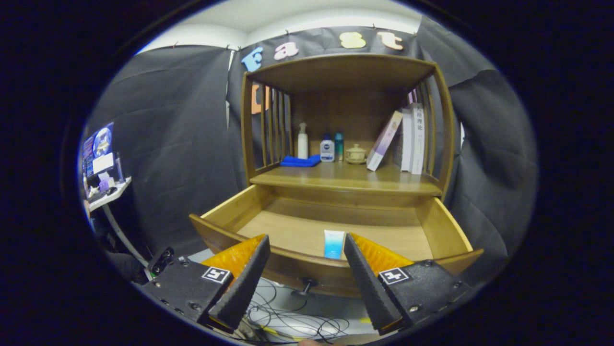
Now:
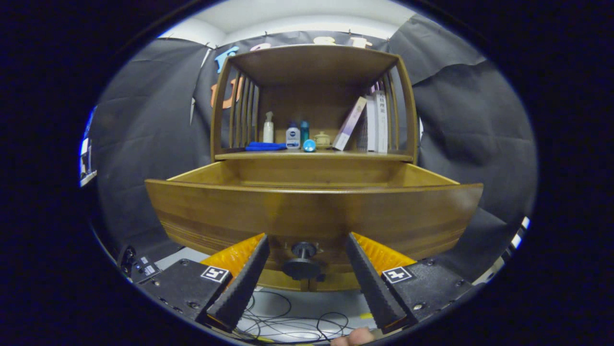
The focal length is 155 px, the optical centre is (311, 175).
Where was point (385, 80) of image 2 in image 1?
[422, 89]
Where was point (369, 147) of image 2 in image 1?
[403, 167]
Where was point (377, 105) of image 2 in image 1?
[414, 120]
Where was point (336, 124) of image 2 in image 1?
[372, 136]
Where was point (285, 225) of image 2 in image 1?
[292, 272]
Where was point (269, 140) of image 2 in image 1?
[304, 152]
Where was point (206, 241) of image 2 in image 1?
hidden
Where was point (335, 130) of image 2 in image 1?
[370, 143]
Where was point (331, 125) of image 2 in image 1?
[367, 136]
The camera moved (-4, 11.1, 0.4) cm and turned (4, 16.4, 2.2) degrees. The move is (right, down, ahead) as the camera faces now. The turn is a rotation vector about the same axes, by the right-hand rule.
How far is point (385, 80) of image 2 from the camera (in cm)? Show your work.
Match in image 1: (422, 89)
Lens distortion: too large to triangulate
Depth by eye ~ 42.1 cm
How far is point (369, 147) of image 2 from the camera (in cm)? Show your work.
Match in image 1: (403, 167)
Lens distortion: too large to triangulate
Depth by eye ~ 52.2 cm
